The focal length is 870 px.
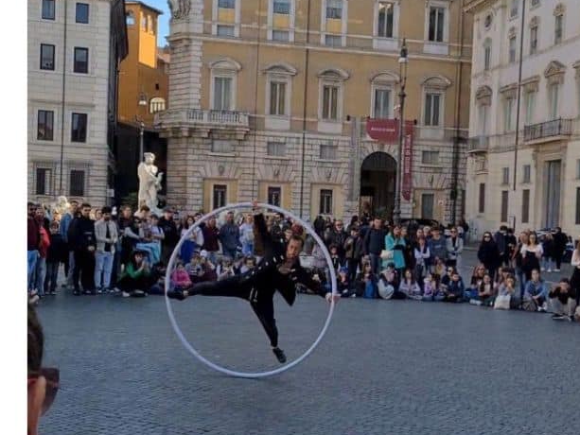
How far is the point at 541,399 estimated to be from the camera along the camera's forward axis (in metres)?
6.82

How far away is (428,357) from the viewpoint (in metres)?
8.77

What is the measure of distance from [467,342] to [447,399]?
3.29 meters

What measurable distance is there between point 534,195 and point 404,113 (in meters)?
3.03

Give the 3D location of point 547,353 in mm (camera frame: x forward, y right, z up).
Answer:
(9237, 2780, -1471)

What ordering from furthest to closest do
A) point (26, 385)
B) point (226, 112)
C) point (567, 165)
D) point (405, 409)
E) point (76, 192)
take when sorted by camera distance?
point (76, 192), point (226, 112), point (567, 165), point (405, 409), point (26, 385)

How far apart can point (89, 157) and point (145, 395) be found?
19.5 meters

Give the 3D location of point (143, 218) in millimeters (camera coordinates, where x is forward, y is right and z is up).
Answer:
(13772, -2288, -21)

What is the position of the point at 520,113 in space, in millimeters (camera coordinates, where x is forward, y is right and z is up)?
(13887, 3758, 1688)

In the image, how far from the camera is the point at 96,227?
536 inches

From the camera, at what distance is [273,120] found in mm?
15507

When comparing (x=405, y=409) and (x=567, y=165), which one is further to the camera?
(x=567, y=165)

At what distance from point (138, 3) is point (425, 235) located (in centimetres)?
968

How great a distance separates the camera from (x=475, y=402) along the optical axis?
263 inches

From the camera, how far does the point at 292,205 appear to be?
1481cm

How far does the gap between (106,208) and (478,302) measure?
6344mm

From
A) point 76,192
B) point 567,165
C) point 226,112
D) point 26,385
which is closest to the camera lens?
point 26,385

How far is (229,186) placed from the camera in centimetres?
1526

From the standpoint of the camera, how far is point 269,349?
28.3ft

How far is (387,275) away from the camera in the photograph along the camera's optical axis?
15.0 metres

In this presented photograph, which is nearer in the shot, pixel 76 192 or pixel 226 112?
pixel 226 112

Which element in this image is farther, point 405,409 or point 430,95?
point 430,95

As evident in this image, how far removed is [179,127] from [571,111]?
709cm
